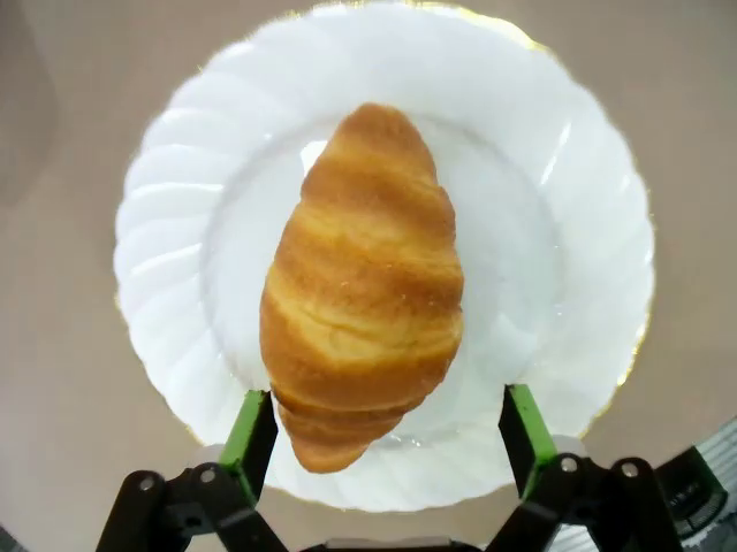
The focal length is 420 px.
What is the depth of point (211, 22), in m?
0.130
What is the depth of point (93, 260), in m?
0.169
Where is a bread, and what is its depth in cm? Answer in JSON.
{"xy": [363, 276], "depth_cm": 11.6}
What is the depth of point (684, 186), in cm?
13.9
